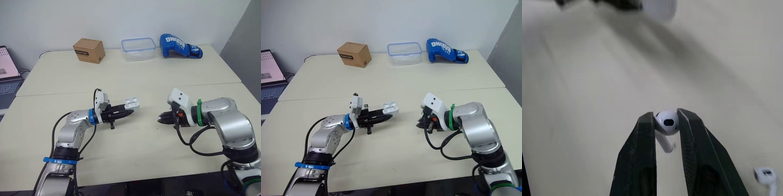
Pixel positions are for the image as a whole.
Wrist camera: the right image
Tell me how far into the scene the surface at 552,132 sits, measured from the camera. I need it in inches. Digits only.
=> 8
Give me the depth of the white earbud @ 667,122. I need it in inches. Digits only.
=> 4
Calculate the distance from the surface at 621,65 to the white earbud @ 667,122. I need it in inches. Digits only.
=> 6
From where this photo was taken, how far away is the surface at 638,25? I need it in inches. Digits only.
=> 10
I want to know how far the surface at 630,82 is from the camera. I need it in inches. Digits only.
=> 8
Looking at this photo, what's the depth of the surface at 621,65? I need it in inches. Digits only.
=> 9
